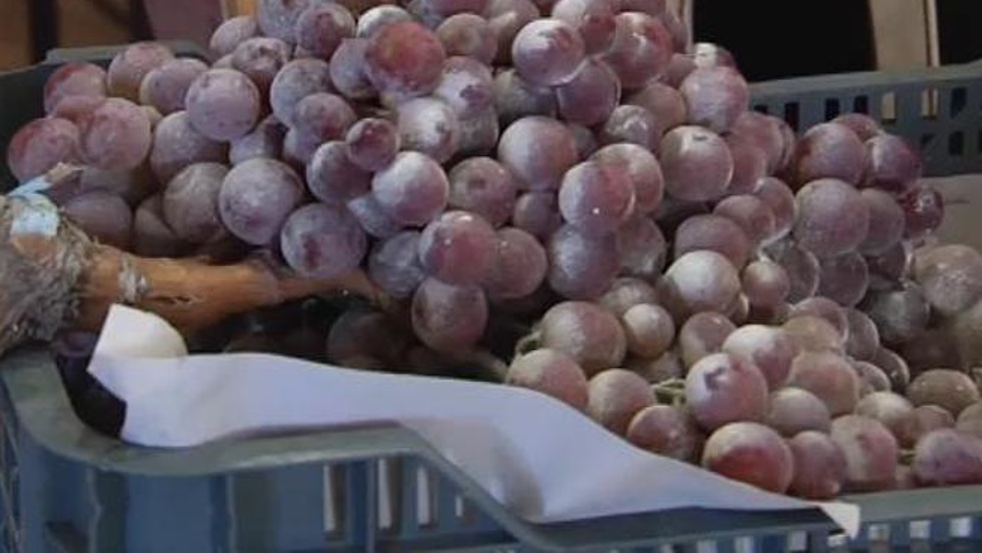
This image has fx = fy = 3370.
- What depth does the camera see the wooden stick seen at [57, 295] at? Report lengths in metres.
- The camera is 0.980 m from the wooden stick seen at [57, 295].
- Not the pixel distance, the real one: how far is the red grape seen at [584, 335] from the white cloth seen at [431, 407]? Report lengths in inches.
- Around 2.4 in.
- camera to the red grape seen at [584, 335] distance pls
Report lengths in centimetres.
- Estimated at 98.3 cm.
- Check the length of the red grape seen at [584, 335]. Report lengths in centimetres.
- around 2.6 cm
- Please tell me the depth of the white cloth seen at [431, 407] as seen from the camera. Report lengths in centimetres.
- I'd say 94.7 cm.
